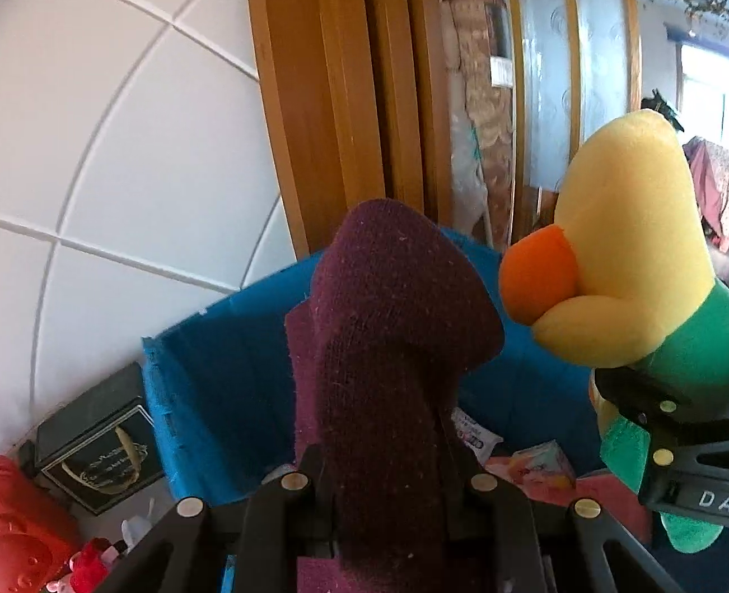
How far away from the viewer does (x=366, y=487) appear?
2.84 inches

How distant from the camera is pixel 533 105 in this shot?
1058 millimetres

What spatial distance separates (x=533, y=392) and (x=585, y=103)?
1145mm

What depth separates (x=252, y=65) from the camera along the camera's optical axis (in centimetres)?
55.8

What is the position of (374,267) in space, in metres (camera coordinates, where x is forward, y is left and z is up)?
(0.099, -0.003, 0.008)

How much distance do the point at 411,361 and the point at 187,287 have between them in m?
0.638

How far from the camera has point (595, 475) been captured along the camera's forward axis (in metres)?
0.305

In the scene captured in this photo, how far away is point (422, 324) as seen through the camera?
9.5 cm

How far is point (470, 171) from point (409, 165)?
274 mm

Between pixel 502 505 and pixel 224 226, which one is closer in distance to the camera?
pixel 502 505

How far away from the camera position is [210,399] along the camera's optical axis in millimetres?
407

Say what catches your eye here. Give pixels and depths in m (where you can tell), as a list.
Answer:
- red toy basket [1, 538]
- dark purple sock [387, 342]: 0.092 m
- blue bin [208, 376]: 0.407 m
- dark box [102, 449]: 0.397 m
- white tiled wall [79, 146]

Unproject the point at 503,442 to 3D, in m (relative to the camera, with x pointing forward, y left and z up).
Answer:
(0.458, -0.210, -0.219)

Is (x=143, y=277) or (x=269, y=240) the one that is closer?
(x=143, y=277)

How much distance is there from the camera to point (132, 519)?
39.0 centimetres

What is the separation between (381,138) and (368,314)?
75.3cm

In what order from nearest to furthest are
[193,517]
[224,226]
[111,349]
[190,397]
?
1. [193,517]
2. [190,397]
3. [111,349]
4. [224,226]

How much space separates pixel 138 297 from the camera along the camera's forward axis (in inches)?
21.47
